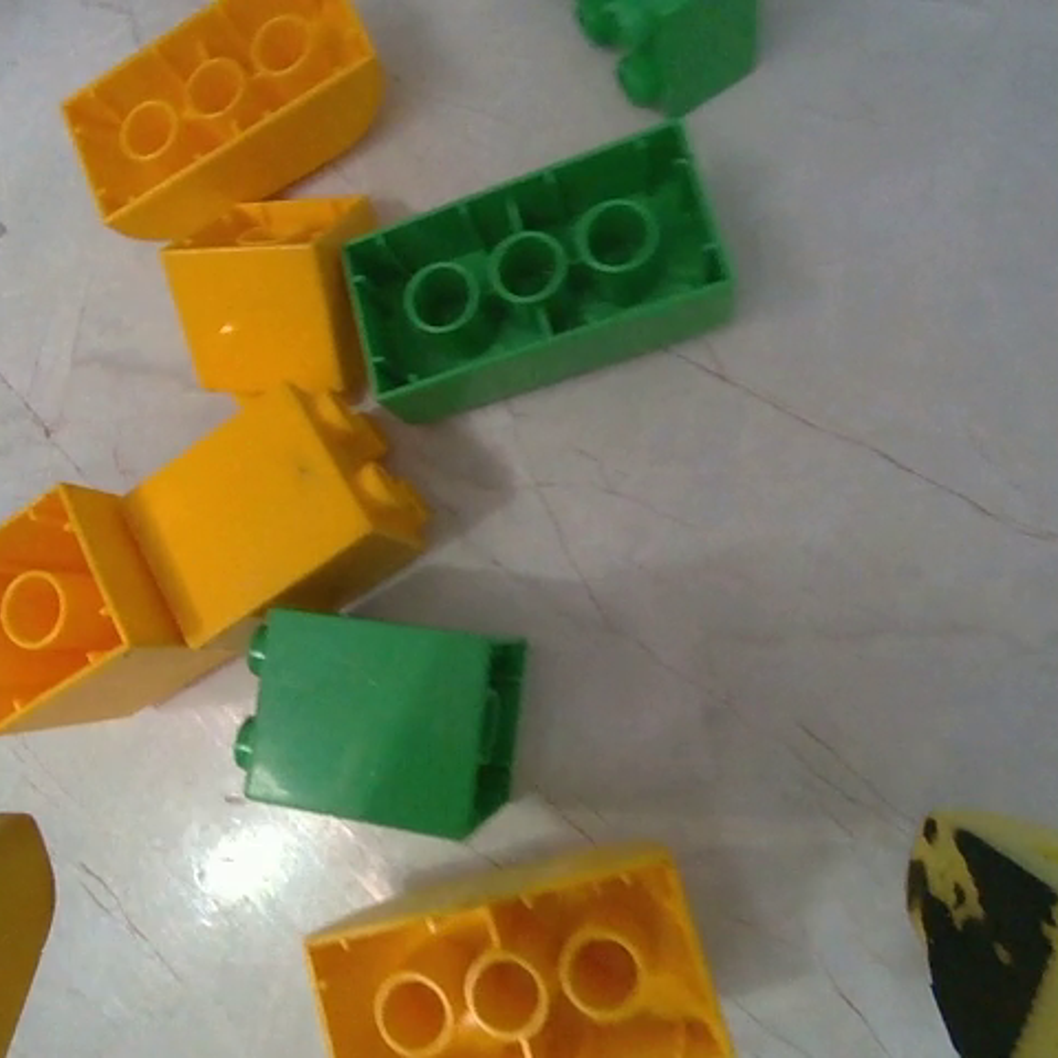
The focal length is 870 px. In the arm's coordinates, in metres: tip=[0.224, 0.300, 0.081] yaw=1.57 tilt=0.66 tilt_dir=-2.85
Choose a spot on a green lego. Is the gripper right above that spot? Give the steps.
Green lego: at (382, 726)
Spot straight below the gripper: (560, 782)
Gap right in the image ≈ -0.024 m
Gap up in the image ≈ 0.012 m
Image right, in the arm's axes = (cos(yaw), sin(yaw)) = (cos(1.57), sin(1.57)) = (0.001, 1.000)
Image up, in the arm's axes = (-sin(yaw), cos(yaw)) = (-1.000, 0.001)
Move = gap right × image right + gap up × image up = -0.024 × (0.001, 1.000) + 0.012 × (-1.000, 0.001) = (-0.012, -0.024) m
Target = tip + move = (0.224, 0.300) + (-0.012, -0.024) = (0.212, 0.276) m
Length of the move = √((-0.012)² + (-0.024)²) = 0.027 m
Lined up (within 0.02 m)? 0.027 ≥ 0.02, so no
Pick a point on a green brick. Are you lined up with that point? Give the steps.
Green brick: at (686, 49)
Spot straight below the gripper: (560, 782)
Gap right in the image ≈ 0.029 m
Gap up in the image ≈ 0.127 m
Image right, in the arm's axes = (cos(yaw), sin(yaw)) = (cos(1.57), sin(1.57)) = (0.001, 1.000)
Image up, in the arm's axes = (-sin(yaw), cos(yaw)) = (-1.000, 0.001)
Move = gap right × image right + gap up × image up = 0.029 × (0.001, 1.000) + 0.127 × (-1.000, 0.001) = (-0.127, 0.029) m
Target = tip + move = (0.224, 0.300) + (-0.127, 0.029) = (0.097, 0.329) m
Length of the move = √((-0.127)² + 0.029²) = 0.130 m
Lined up (within 0.02 m)? 0.130 ≥ 0.02, so no
